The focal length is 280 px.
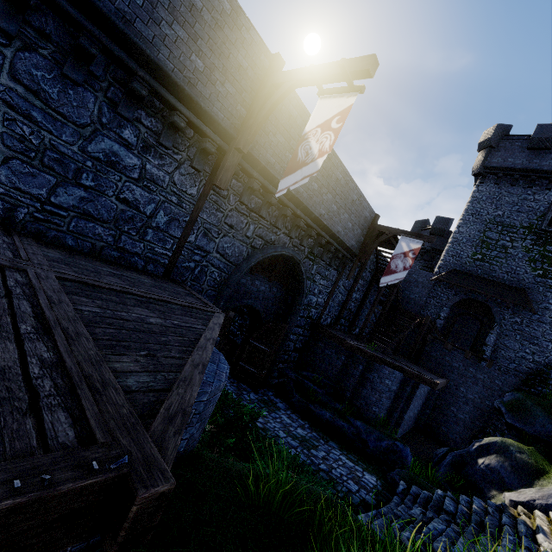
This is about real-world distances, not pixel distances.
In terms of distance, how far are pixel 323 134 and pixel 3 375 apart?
6.83 meters

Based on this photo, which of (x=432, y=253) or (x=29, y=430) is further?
(x=432, y=253)

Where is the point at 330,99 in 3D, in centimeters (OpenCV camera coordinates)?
(133, -428, 669)

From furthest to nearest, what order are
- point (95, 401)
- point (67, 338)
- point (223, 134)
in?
point (223, 134) > point (67, 338) > point (95, 401)

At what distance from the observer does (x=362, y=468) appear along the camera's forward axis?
9.69 m

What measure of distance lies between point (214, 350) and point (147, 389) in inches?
102

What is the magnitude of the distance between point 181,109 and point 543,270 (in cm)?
2371

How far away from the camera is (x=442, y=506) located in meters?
8.00

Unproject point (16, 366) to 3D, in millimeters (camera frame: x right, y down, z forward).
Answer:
(-1929, 671, 2055)

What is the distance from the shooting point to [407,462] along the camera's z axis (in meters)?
11.5

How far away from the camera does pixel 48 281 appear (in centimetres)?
381

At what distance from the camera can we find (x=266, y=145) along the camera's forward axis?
8.62 meters

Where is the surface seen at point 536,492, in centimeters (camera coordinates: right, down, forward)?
(738, 615, 783)

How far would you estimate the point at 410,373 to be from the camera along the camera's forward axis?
555 inches

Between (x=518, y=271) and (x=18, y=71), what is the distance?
26013 mm

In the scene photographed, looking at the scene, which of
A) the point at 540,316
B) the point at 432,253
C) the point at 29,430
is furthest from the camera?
the point at 432,253

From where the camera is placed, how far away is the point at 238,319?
16.0 m

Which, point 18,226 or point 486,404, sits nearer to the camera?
point 18,226

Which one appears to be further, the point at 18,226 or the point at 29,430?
the point at 18,226

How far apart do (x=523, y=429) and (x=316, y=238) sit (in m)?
13.6

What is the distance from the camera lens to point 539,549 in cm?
606

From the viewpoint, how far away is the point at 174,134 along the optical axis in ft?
22.7

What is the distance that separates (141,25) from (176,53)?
0.75m
